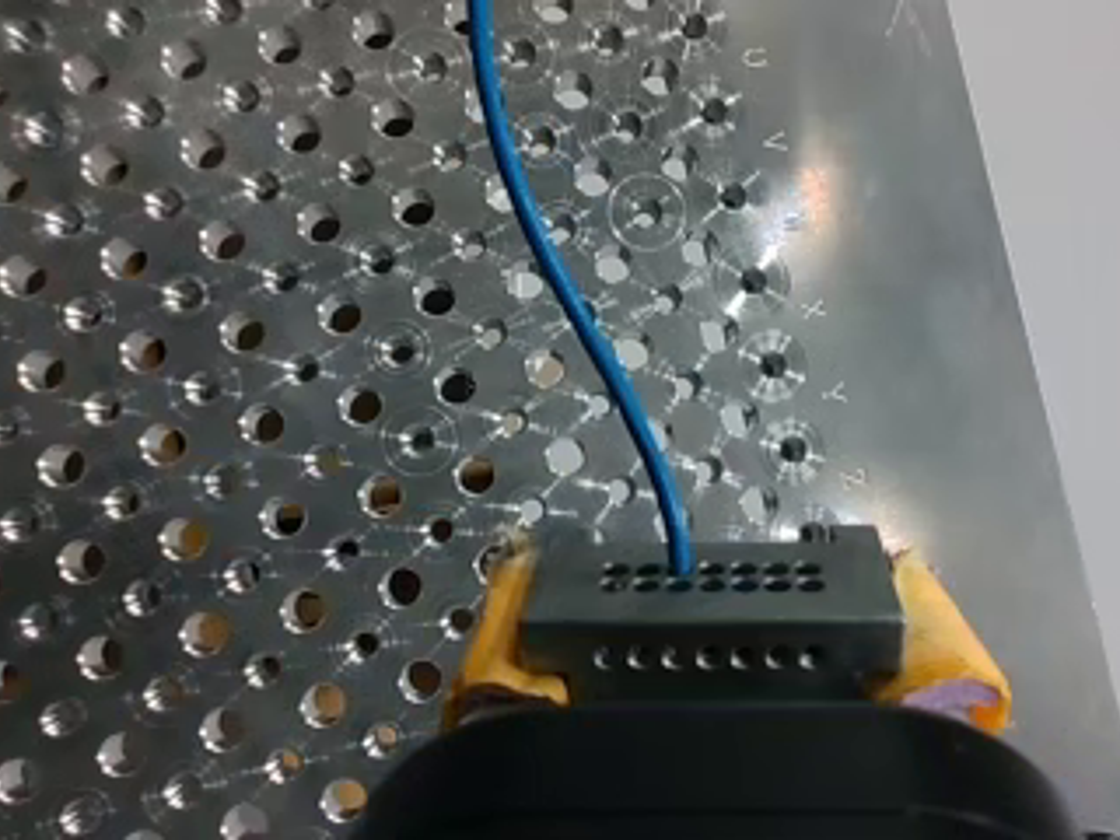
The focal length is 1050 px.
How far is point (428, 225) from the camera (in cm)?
23.1
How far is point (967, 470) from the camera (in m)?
0.245
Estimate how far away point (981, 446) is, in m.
0.246
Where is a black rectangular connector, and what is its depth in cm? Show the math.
Position in the image: (775, 628)
Endpoints: (521, 628), (899, 610)
Size in pixels = sqrt((899 - 521)^2 + (628 - 610)^2) = 378 px
Physical size: about 3.9 cm
Depth = focal length * physical size / size in pixels = 1050 * 3.9 / 378 = 10.8 cm
